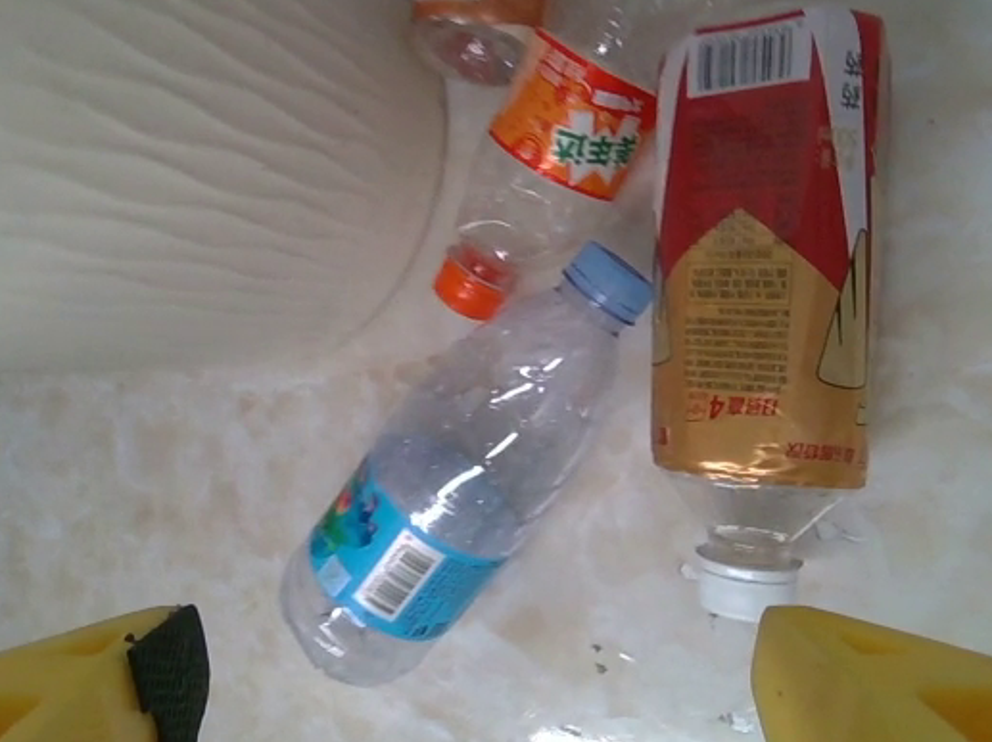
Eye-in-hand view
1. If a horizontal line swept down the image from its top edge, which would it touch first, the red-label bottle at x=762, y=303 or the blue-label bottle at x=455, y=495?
the red-label bottle
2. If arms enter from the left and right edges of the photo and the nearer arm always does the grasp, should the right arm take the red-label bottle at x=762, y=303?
yes
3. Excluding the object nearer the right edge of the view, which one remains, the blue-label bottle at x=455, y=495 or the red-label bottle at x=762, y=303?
the blue-label bottle
